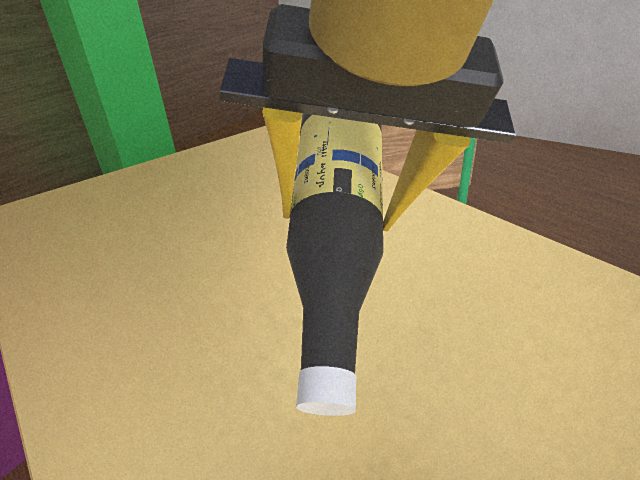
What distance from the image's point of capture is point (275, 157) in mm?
216

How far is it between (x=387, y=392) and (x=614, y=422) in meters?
0.192

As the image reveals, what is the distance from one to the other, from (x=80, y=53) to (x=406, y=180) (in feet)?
7.209

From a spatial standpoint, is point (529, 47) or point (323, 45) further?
point (529, 47)

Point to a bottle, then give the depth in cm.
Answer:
(334,252), 24.1 cm

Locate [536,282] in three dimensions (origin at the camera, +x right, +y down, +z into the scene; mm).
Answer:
(262, 52, 528)

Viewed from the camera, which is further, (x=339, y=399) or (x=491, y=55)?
(x=339, y=399)

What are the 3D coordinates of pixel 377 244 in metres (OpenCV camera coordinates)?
(0.034, 0.003, 0.255)

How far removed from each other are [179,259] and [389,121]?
481 millimetres

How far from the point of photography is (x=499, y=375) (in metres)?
0.419

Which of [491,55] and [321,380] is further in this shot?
[321,380]

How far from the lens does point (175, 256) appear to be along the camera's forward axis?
616 mm

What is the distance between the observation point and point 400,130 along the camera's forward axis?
3.777ft

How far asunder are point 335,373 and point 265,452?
0.198 m

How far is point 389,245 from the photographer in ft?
2.001

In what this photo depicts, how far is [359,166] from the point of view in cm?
27.1

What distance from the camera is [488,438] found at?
0.367 meters

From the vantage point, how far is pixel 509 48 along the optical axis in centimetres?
274.5
